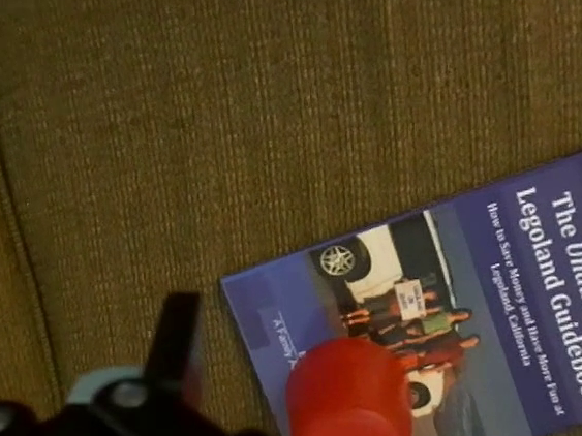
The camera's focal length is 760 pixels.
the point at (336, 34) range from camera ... 17.2 in
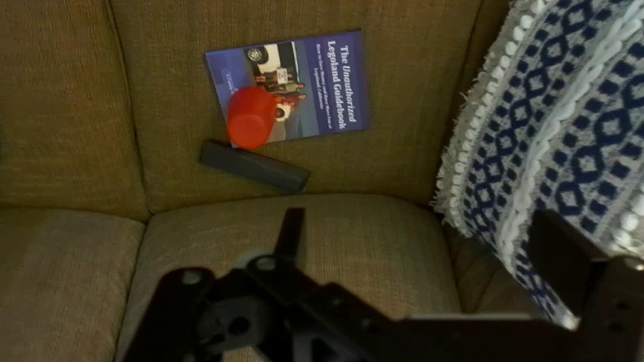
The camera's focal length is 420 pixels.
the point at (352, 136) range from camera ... 27.2 in
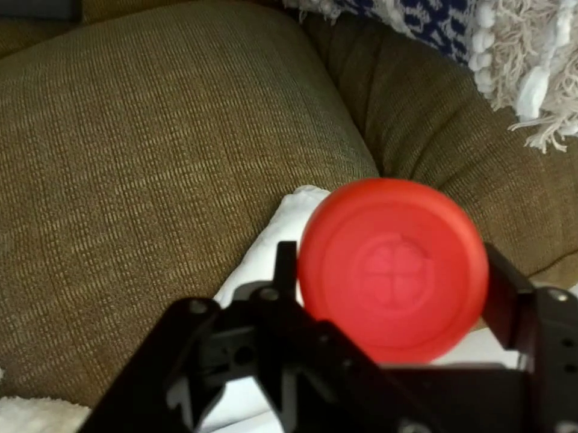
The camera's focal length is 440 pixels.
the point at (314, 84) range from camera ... 20.1 in
